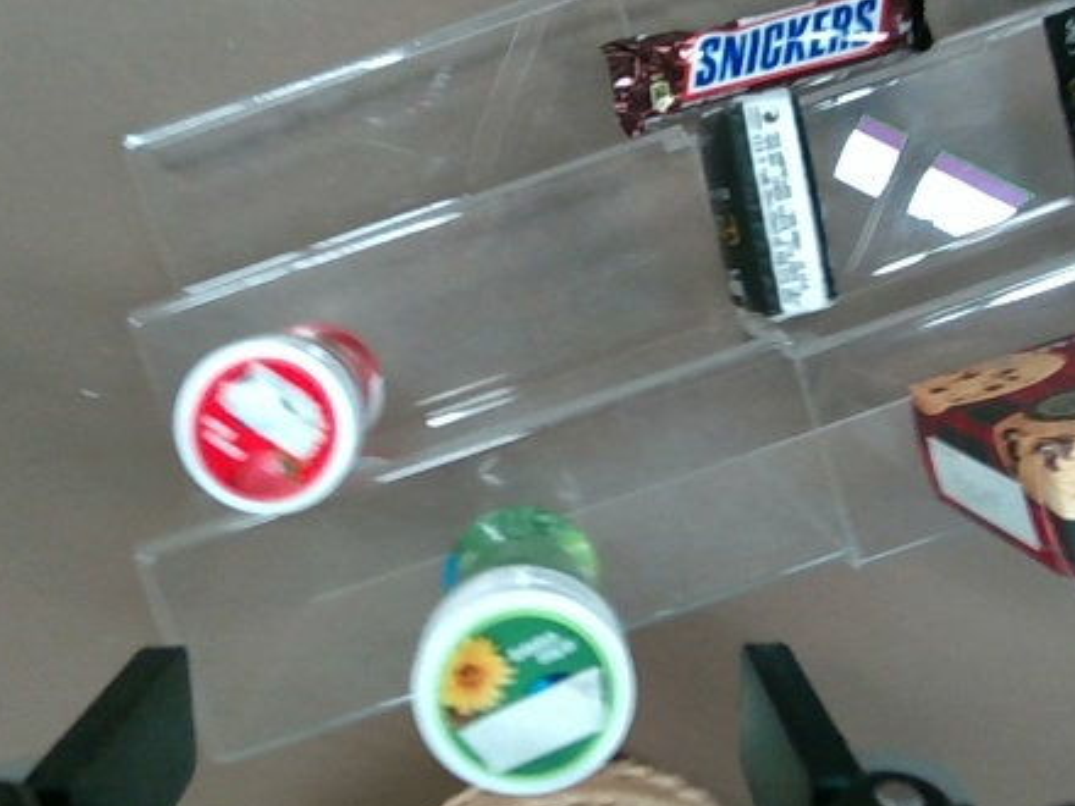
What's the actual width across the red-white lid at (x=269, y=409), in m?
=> 0.057
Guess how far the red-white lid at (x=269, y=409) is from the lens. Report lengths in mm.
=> 287
